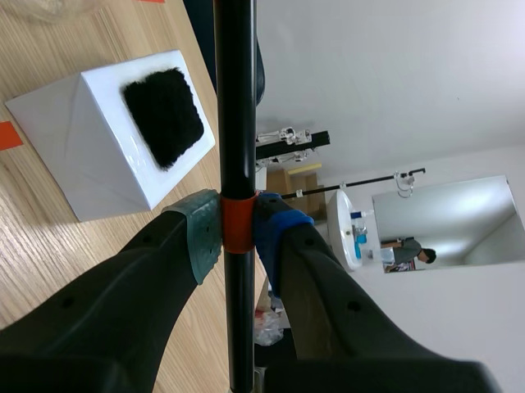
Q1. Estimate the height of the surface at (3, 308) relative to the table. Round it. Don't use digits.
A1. zero inches

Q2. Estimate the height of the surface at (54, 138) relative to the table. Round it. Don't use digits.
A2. one inch

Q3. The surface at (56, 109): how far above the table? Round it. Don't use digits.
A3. two inches

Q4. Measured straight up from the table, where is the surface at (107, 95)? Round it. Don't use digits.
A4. three inches

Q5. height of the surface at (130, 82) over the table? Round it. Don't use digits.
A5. three inches

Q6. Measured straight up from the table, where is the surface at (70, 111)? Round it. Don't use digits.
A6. two inches

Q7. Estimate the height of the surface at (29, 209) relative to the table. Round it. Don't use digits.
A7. zero inches

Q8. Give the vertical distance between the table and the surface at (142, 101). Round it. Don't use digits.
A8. three inches

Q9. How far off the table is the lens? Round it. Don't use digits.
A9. ten inches

